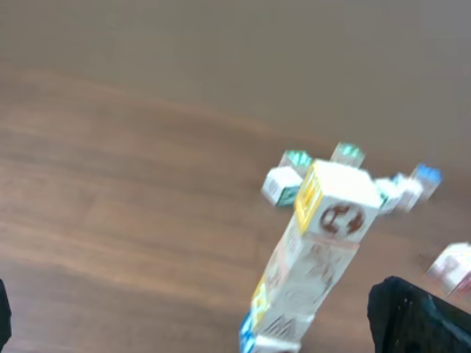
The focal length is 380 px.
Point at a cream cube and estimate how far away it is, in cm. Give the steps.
Position in the image: (310, 260)
Edges: (270, 260), (330, 290)
Apparent size = sqrt((330 - 270)^2 + (290 - 260)^2) = 67 px
Real size: about 3.8 cm
Depth = focal length * real size / apparent size = 380 * 3.8 / 67 = 21.6 cm
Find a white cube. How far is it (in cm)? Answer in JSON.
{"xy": [339, 201], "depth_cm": 18.6}
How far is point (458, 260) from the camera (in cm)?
37.3
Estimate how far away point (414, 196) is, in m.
0.48
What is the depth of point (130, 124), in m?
0.51
